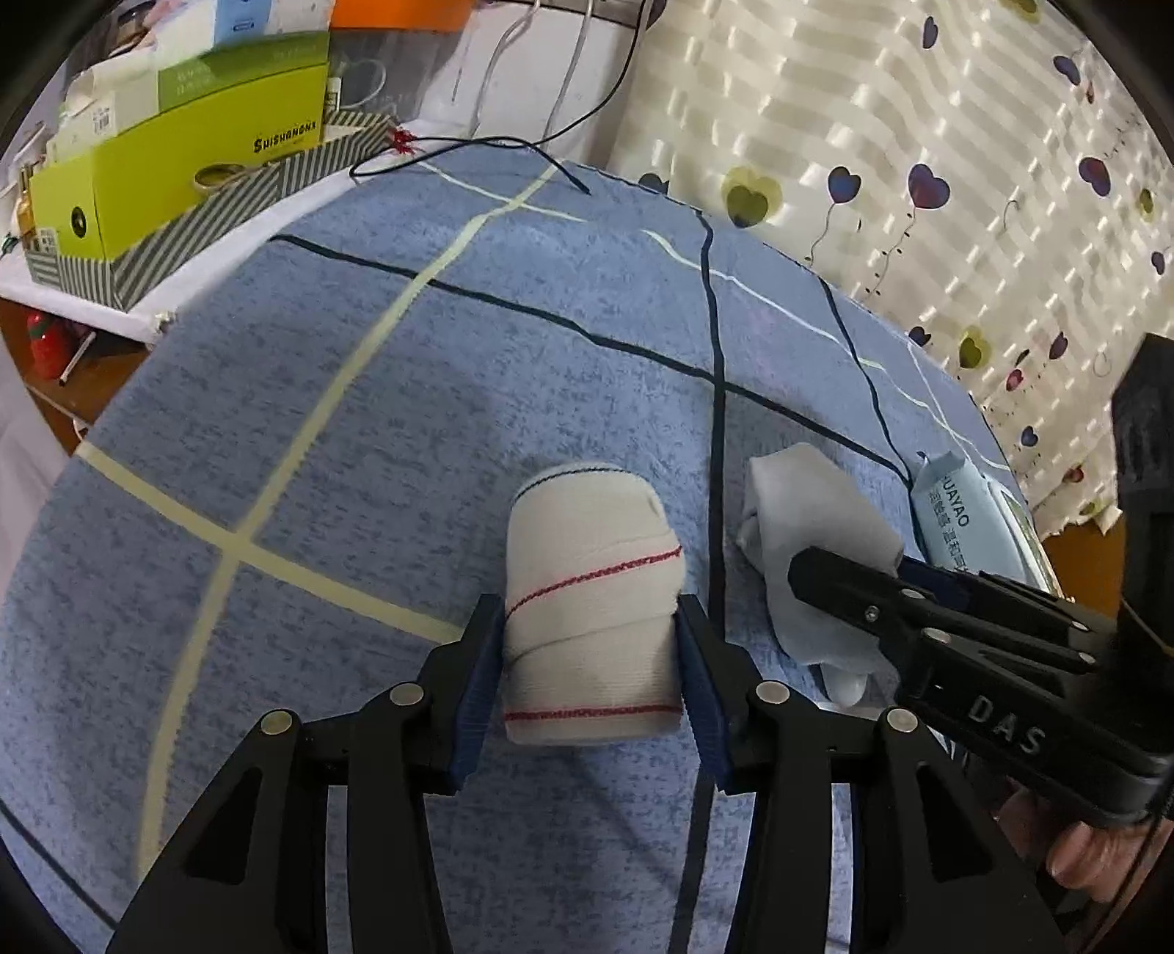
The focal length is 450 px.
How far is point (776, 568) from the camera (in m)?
0.15
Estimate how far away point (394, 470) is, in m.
0.14
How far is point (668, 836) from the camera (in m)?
0.11
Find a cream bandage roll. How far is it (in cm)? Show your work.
Position in the image: (593, 551)
Edges: (506, 602), (676, 606)
Size in pixels = √((676 - 506)² + (606 - 602)²) = 170 px
Real size ≈ 4.1 cm
Depth = focal length × real size / size in pixels = 450 × 4.1 / 170 = 10.9 cm
